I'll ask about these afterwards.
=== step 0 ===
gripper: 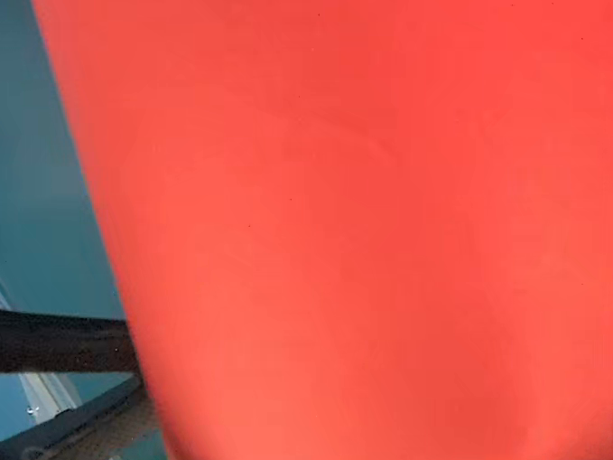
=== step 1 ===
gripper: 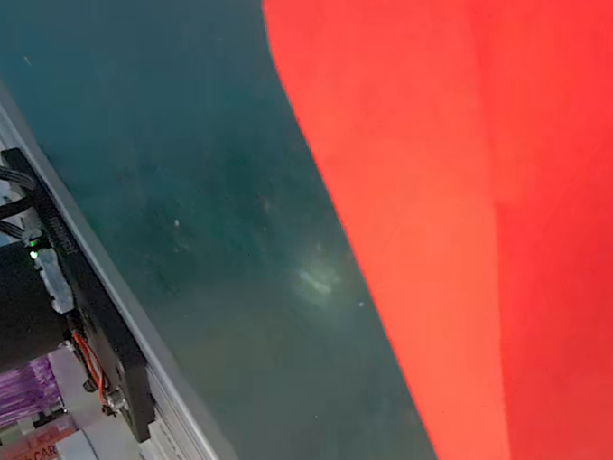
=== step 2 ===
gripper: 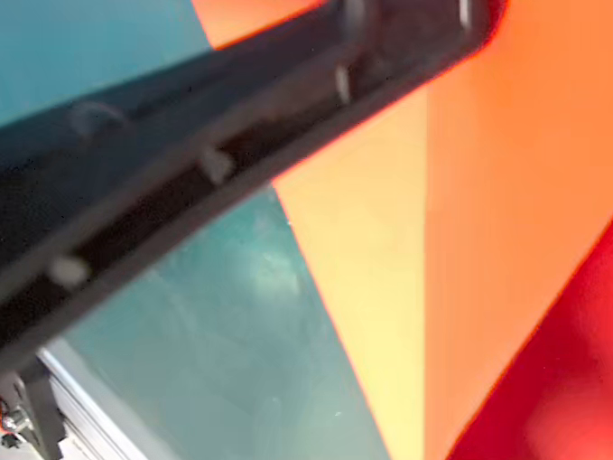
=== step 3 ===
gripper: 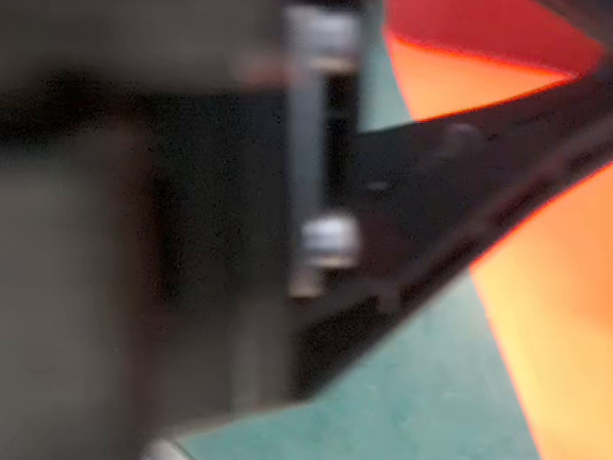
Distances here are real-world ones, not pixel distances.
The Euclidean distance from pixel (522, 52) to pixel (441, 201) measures 4.8 cm.
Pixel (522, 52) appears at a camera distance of 11.3 cm.
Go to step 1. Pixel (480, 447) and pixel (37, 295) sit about 34.9 cm from each other.
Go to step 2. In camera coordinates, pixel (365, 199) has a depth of 10.1 cm.
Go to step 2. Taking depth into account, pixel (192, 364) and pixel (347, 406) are 7.1 cm apart.
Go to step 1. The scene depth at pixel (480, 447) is 9.8 cm.
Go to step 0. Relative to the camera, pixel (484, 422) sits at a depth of 8.3 cm.
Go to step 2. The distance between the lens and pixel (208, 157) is 6.7 cm.
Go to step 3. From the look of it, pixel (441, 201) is 8.3 cm from the camera.
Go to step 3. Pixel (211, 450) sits 25.2 cm from the camera.
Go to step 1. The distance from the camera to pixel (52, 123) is 34.3 cm.
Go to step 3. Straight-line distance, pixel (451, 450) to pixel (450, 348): 3.0 cm.
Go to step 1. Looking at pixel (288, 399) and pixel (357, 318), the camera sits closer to pixel (357, 318).
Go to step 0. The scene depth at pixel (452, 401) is 8.6 cm.
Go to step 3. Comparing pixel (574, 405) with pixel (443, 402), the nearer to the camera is pixel (574, 405).
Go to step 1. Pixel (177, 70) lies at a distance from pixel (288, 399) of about 8.5 cm.
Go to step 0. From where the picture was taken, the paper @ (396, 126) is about 7.4 cm away.
